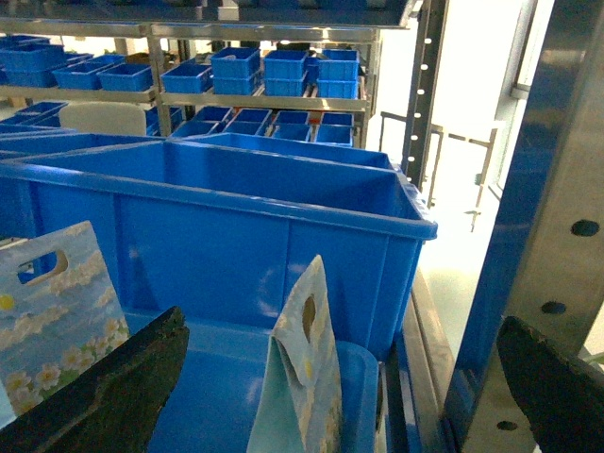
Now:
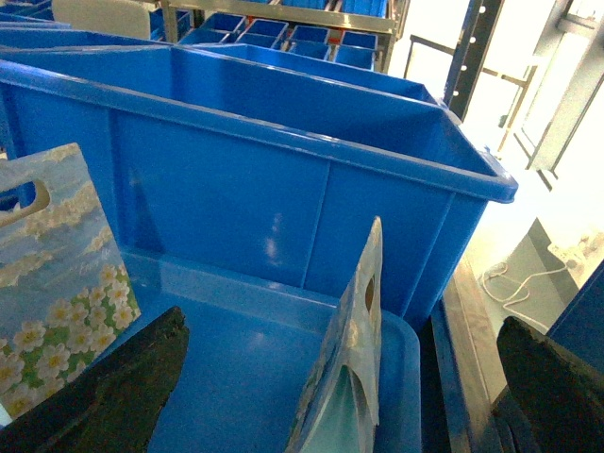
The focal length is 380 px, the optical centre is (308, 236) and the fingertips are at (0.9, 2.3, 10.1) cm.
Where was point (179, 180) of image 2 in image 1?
[172, 247]
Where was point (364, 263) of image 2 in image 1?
[302, 284]
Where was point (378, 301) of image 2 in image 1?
[325, 321]
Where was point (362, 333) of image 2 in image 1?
[291, 323]
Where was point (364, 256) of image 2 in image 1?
[302, 279]
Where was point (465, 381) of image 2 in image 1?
[419, 397]
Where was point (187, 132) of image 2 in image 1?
[177, 207]
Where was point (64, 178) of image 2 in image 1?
[79, 248]
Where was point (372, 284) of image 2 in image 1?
[312, 301]
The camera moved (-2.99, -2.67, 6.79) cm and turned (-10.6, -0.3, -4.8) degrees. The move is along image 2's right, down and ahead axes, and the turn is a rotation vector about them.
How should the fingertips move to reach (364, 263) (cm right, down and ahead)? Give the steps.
Match in image 1: (302, 284)
Lens distortion: small
With the camera's turn undone = (302, 284) rotated by (10.6, 0.3, 4.8) degrees = (303, 213)
Shift in x = 303 - 364 = -61 px
Pixels from centre = 303 - 308 = -5 px
Depth = (focal length × move right - pixels from centre × move ahead) / shift = (380 × (-2.99) - (-5) × 6.79) / (-61) = (-1136.2 - (-33.95)) / (-61) = -1102.25 / (-61) = 18.1 cm
Right of the camera = (x - centre x) × depth / focal length = (364 - 308) × 18.1 / 380 = 2.7 cm
Down from the camera = (y - centre y) × depth / focal length = (263 - 236) × 18.1 / 380 = 1.3 cm
Offset = (right, down, depth) - fingertips = (2.7, 1.3, 18.1) - (0.9, 2.3, 10.1) = (1.8, -1.0, 8.0) cm
Between the fingers? no
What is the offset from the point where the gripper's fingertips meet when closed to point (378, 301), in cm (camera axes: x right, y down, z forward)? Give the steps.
Match in image 1: (325, 321)
Lens distortion: small
With the camera's turn undone = (325, 321) rotated by (10.6, 0.3, 4.8) degrees = (322, 251)
Shift in x = 322 - 378 = -56 px
Pixels from centre = 322 - 308 = 14 px
Depth = (focal length × move right - pixels from centre × move ahead) / shift = (380 × (-2.99) - 14 × 6.79) / (-56) = (-1136.2 - 95.06) / (-56) = -1231.26 / (-56) = 22.0 cm
Right of the camera = (x - centre x) × depth / focal length = (378 - 308) × 22.0 / 380 = 4.1 cm
Down from the camera = (y - centre y) × depth / focal length = (301 - 236) × 22.0 / 380 = 3.8 cm
Offset = (right, down, depth) - fingertips = (4.1, 3.8, 22.0) - (0.9, 2.3, 10.1) = (3.2, 1.5, 11.9) cm
Between the fingers? no
